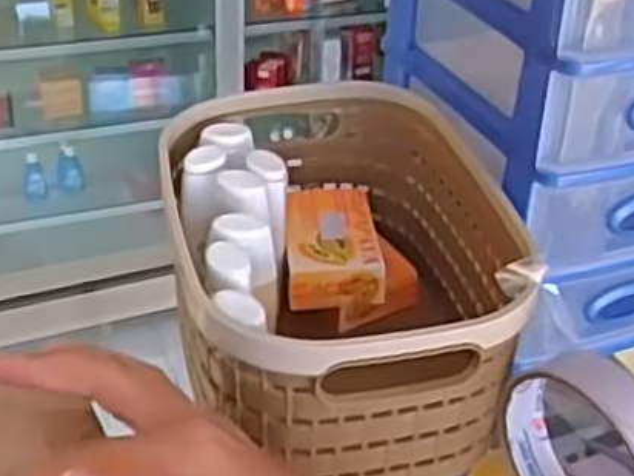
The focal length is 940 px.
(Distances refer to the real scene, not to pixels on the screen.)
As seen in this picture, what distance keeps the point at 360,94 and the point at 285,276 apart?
112mm

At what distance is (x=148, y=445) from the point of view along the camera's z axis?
1.039ft

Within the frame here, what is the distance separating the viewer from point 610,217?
1.533 feet

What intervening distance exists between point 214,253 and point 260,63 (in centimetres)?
150.3

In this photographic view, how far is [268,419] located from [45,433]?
0.091 m

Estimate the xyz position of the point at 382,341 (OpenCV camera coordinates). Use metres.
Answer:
(0.026, 0.040, 0.380)

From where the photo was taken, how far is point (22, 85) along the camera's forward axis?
70.14 inches

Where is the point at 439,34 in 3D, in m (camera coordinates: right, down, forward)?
(0.070, -0.116, 0.526)

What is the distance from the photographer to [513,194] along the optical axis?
1.521ft

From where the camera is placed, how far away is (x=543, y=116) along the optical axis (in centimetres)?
43.0

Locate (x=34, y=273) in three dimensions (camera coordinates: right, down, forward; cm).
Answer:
(-56.5, 6.7, 190.7)

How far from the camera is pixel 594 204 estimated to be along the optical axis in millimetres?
461

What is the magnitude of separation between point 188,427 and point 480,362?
136 millimetres

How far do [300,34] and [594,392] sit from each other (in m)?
1.603

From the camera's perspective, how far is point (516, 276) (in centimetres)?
39.8

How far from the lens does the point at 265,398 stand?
0.393 meters

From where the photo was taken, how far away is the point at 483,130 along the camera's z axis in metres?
0.487
